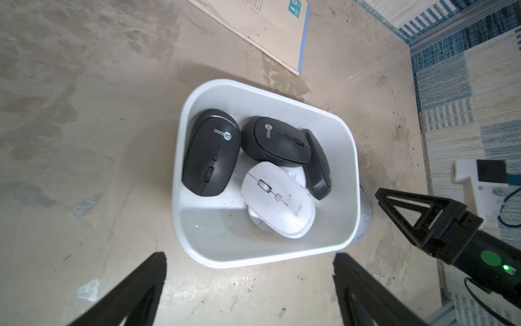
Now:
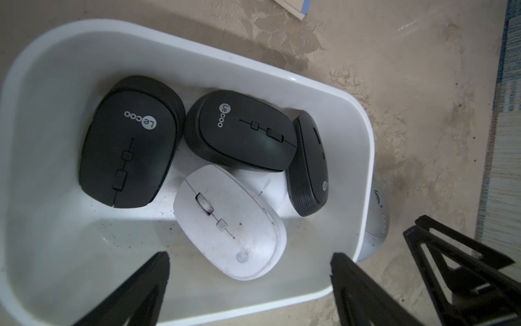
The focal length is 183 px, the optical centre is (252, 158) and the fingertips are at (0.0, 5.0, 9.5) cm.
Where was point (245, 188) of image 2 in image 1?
[287, 174]
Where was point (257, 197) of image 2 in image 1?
[295, 180]
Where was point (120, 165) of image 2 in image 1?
[210, 164]
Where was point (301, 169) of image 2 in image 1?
[315, 165]
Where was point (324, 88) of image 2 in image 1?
[323, 113]
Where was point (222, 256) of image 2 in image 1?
[279, 219]
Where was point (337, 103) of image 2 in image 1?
[330, 121]
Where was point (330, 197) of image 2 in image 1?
[333, 186]
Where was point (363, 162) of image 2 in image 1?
[350, 158]
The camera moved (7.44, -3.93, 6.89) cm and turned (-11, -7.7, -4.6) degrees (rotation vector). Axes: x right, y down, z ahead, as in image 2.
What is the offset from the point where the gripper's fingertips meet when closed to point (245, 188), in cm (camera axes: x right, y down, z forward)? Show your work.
Same point in image 1: (287, 174)
Lens distortion: small
Without the rotation = (287, 174) rotated by (11, 7.7, 4.6) degrees = (313, 143)
Parallax in x = 313 - 245 = 68 px
Pixels from centre = 313 - 252 = 61 px
Depth = (focal length × move right - pixels from centre × move ahead) / parallax = (183 × 7.44 - 61 × 6.89) / 68 = (1361.52 - 420.29) / 68 = 941.23 / 68 = 13.8 cm
Right of the camera ≈ -0.6 cm
Down from the camera ≈ 2.1 cm
From the fingertips = (right, down, depth) - fingertips = (-0.6, 2.1, 13.8) - (0.0, 5.0, 9.5) = (-0.6, -2.9, 4.3) cm
Would the fingertips close on that exact spot? no
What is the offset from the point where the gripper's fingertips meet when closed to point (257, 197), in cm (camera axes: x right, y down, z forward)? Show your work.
Same point in image 1: (295, 180)
Lens distortion: small
Without the rotation = (295, 180) rotated by (11, 7.7, 4.6) degrees = (321, 149)
Parallax in x = 321 - 257 = 64 px
Pixels from centre = 321 - 252 = 69 px
Depth = (focal length × move right - pixels from centre × move ahead) / parallax = (183 × 7.44 - 69 × 6.89) / 64 = (1361.52 - 475.41) / 64 = 886.11 / 64 = 13.8 cm
Right of the camera = (x - centre x) × depth / focal length = (257 - 252) × 13.8 / 183 = 0.4 cm
Down from the camera = (y - centre y) × depth / focal length = (197 - 158) × 13.8 / 183 = 2.9 cm
From the fingertips = (right, down, depth) - fingertips = (0.4, 2.9, 13.8) - (0.0, 5.0, 9.5) = (0.4, -2.1, 4.3) cm
Would the fingertips close on that exact spot? no
